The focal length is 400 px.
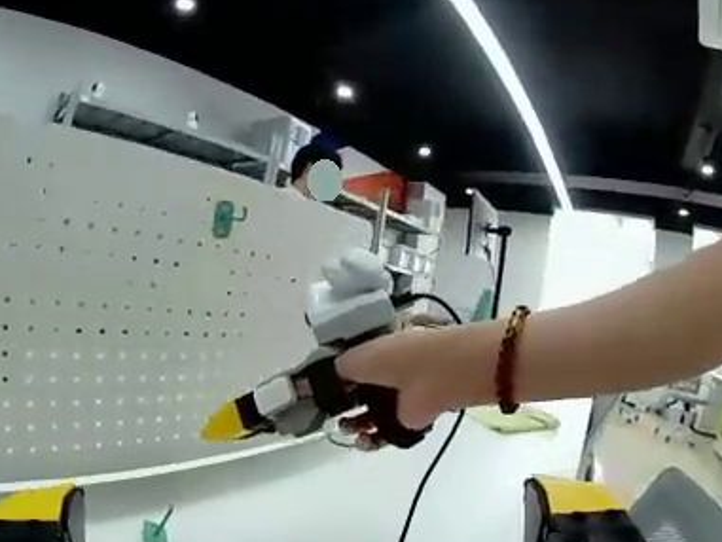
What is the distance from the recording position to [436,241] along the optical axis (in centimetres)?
518.5

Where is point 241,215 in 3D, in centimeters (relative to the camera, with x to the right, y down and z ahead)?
(-14.1, -6.8, 46.0)

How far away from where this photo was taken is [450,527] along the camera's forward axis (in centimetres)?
40.3

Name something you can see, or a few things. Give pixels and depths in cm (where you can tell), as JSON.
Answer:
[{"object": "bead bracelet", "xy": [508, 359]}, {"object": "white perforated mounting plate", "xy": [42, 311], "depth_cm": 28.1}, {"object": "black cable", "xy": [402, 535]}]

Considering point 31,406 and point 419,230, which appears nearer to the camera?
point 31,406

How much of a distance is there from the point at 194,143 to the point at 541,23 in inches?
103.13

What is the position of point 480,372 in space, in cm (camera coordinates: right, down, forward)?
(8.0, 6.4, 24.9)

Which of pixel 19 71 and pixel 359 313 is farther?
pixel 19 71

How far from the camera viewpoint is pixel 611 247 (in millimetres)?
4861

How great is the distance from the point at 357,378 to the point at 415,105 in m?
4.040

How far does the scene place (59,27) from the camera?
181.9 cm

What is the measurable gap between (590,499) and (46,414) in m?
0.427

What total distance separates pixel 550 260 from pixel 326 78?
12.401ft

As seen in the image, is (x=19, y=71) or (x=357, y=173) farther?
(x=357, y=173)

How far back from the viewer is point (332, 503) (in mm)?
426

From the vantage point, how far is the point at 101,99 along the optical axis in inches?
68.25

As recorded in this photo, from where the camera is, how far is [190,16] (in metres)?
2.438

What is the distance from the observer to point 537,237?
210.09 inches
